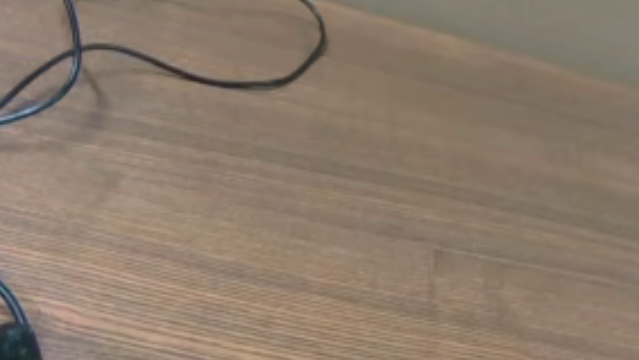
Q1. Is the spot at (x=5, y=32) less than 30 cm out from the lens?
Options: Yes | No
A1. No

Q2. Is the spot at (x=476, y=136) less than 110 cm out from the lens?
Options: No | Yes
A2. Yes

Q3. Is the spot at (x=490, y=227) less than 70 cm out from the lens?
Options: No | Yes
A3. Yes

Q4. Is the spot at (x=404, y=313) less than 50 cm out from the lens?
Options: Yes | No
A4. Yes

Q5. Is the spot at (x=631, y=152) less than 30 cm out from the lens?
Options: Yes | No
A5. No

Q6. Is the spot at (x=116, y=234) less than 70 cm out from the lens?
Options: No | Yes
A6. Yes

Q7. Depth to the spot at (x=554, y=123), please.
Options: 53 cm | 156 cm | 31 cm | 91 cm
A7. 53 cm

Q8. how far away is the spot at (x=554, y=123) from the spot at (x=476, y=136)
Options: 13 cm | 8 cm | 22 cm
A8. 8 cm

